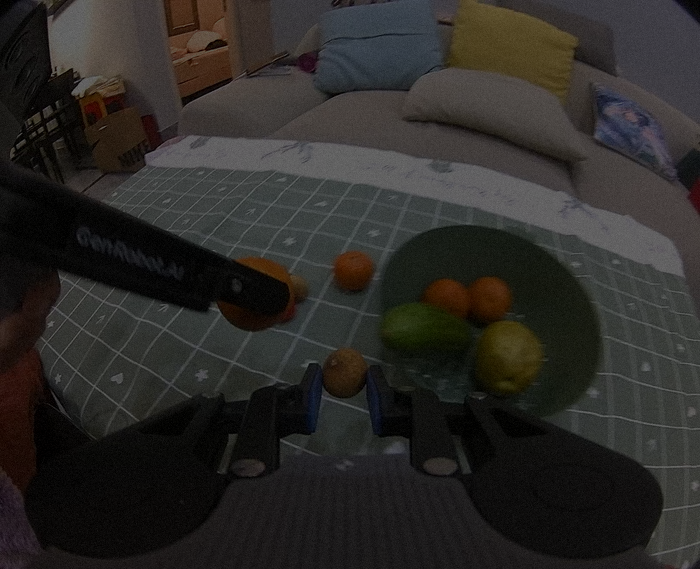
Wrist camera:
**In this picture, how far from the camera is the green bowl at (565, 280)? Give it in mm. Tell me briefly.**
Its depth is about 261 mm.

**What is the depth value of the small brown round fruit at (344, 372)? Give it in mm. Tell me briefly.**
It's roughly 150 mm from the lens.

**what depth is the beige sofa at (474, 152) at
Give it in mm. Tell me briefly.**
Its depth is about 598 mm.

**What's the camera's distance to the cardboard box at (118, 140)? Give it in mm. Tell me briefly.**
1446 mm.

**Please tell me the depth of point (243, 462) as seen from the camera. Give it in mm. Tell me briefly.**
Its depth is about 58 mm.

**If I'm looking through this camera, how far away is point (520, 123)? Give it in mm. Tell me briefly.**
Maybe 583 mm.

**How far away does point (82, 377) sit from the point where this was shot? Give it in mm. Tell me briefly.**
About 276 mm.

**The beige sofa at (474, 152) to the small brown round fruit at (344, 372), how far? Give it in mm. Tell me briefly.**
About 618 mm, straight-line.

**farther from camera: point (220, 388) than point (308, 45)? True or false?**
False

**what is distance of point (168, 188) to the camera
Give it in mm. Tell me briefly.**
That's 544 mm.

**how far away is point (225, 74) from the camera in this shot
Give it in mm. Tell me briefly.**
It's roughly 2999 mm from the lens.

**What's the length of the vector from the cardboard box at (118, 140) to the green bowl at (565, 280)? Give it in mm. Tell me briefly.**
The distance is about 2157 mm.

